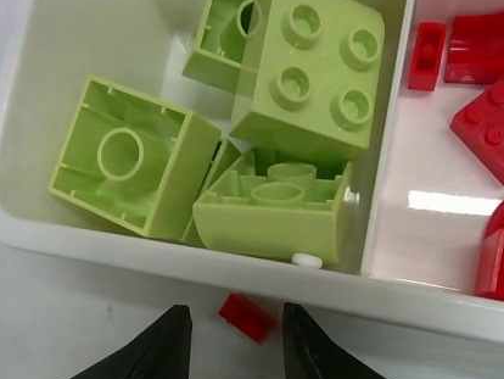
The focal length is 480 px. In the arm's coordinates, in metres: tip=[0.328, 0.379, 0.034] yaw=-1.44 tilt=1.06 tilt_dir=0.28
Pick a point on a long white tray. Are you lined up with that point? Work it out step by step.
Long white tray: at (93, 251)
Spot straight below the gripper: (240, 314)
Offset right in the image ≈ -0.015 m
Offset up in the image ≈ 0.011 m
Image right, in the arm's axes = (cos(yaw), sin(yaw)) = (cos(-1.44), sin(-1.44)) = (0.130, -0.991)
Image up, in the arm's axes = (-sin(yaw), cos(yaw)) = (0.991, 0.130)
Move = offset right * image right + offset up * image up = -0.015 * (0.130, -0.991) + 0.011 * (0.991, 0.130) = (0.009, 0.016) m
Target = tip + move = (0.328, 0.379) + (0.009, 0.016) = (0.337, 0.395) m
Length of the move = sqrt(0.009^2 + 0.016^2) = 0.018 m
Lined up (within 0.02 m)? 0.018 < 0.02, so yes
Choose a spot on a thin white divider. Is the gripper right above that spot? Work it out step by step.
Thin white divider: at (393, 78)
Spot straight below the gripper: (240, 314)
Offset right in the image ≈ 0.049 m
Offset up in the image ≈ 0.054 m
Image right, in the arm's axes = (cos(yaw), sin(yaw)) = (cos(-1.44), sin(-1.44)) = (0.130, -0.991)
Image up, in the arm's axes = (-sin(yaw), cos(yaw)) = (0.991, 0.130)
Move = offset right * image right + offset up * image up = 0.049 * (0.130, -0.991) + 0.054 * (0.991, 0.130) = (0.060, -0.042) m
Target = tip + move = (0.328, 0.379) + (0.060, -0.042) = (0.388, 0.337) m
Length of the move = sqrt(0.060^2 + (-0.042)^2) = 0.073 m
Lined up (within 0.02 m)? 0.073 >= 0.02, so no
